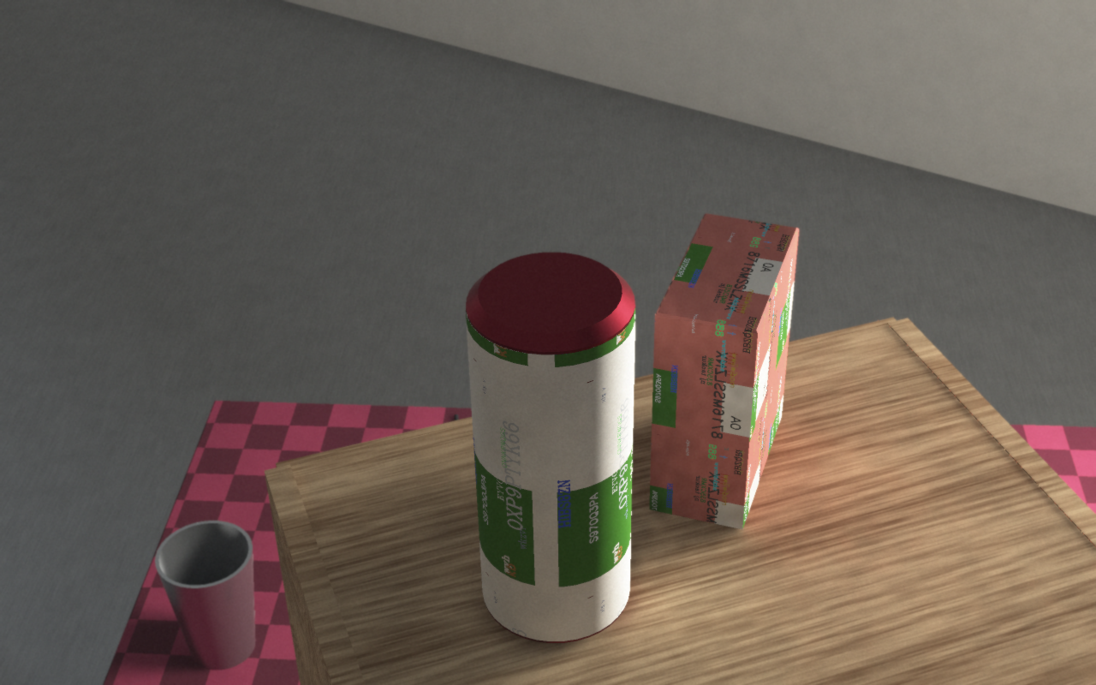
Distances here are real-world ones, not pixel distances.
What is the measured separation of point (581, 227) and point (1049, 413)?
1.11m

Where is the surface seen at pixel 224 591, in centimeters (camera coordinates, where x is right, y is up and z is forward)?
(-25.0, -19.2, 118.6)

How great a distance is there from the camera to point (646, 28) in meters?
3.87

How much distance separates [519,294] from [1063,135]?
3.19m

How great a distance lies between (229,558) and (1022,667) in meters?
0.84

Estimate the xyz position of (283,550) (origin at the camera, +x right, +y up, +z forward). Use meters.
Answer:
(-0.105, -0.083, 0.607)

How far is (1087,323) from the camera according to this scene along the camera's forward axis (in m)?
3.14

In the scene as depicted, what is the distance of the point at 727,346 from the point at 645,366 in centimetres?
251.2

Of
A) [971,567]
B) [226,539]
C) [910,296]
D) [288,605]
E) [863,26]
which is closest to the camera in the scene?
[971,567]

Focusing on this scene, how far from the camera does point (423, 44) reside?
4256 mm

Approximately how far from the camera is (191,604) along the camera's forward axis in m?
1.19

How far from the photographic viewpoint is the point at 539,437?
0.48 m

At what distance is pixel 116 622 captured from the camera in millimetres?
2510

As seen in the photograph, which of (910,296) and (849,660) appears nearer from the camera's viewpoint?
(849,660)

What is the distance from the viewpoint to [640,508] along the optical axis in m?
0.59

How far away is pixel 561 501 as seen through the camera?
493 mm

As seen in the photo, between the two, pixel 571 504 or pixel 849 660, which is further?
pixel 849 660
